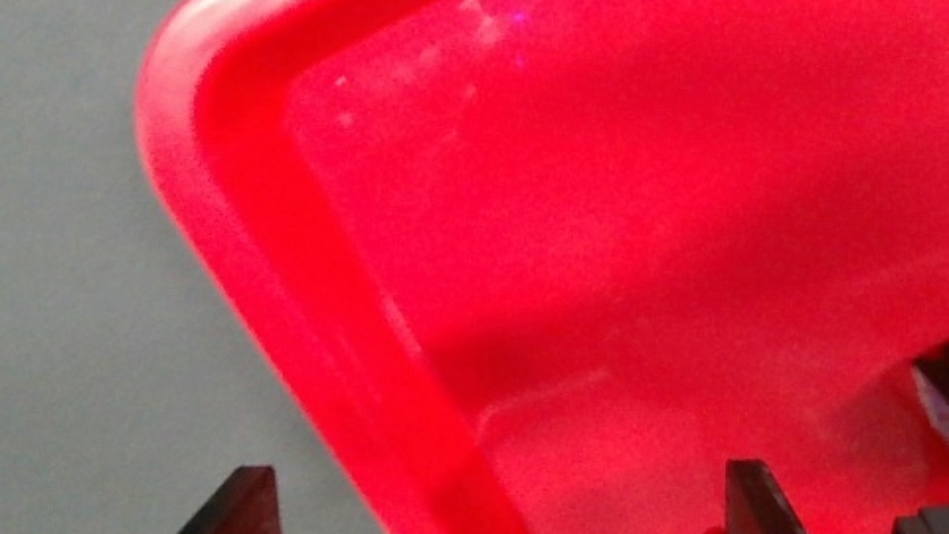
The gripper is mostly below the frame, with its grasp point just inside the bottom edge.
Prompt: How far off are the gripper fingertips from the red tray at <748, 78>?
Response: Approx. 12.1 cm

